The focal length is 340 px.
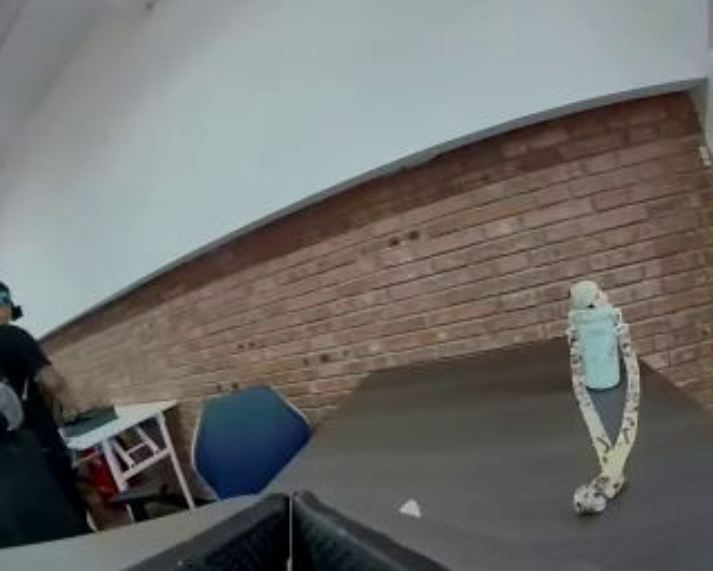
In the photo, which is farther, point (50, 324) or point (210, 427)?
point (50, 324)

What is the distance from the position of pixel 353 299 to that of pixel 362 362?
0.866ft

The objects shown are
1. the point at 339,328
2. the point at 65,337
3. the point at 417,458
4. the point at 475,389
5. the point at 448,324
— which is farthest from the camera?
the point at 65,337

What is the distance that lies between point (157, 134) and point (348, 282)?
121.3cm

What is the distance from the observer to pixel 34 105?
1795 mm

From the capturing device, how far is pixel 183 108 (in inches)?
54.28

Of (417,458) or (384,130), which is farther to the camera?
(384,130)

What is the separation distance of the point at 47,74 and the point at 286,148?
221.1 cm

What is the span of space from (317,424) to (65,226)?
2121mm

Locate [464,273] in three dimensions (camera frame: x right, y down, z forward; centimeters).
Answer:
(39.5, -4.8, 124.4)

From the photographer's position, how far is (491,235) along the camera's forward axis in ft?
3.957

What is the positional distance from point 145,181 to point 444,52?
1456mm

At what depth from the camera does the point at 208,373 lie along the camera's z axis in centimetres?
166.5

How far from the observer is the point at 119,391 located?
1977 mm

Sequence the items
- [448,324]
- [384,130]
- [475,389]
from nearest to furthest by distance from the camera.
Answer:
1. [475,389]
2. [384,130]
3. [448,324]

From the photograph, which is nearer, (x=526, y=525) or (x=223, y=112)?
(x=526, y=525)

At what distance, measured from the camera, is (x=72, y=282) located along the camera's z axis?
179.9cm

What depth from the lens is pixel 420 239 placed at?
1.282 m

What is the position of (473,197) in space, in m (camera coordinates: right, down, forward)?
(0.423, -0.317, 1.214)

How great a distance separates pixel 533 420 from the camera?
65.1 cm

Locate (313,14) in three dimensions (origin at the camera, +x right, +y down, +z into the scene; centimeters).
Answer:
(-12.5, -107.7, 116.5)

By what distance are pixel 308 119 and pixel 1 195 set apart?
3.320 meters

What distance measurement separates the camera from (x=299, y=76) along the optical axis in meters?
1.210
